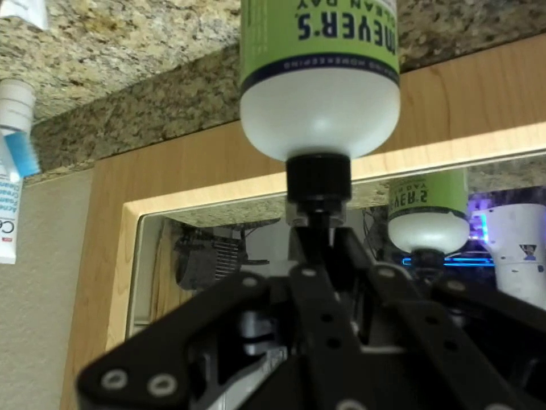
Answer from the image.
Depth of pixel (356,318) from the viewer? 139 mm
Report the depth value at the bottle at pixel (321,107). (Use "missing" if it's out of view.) 155 mm
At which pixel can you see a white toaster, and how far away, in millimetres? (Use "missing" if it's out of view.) missing
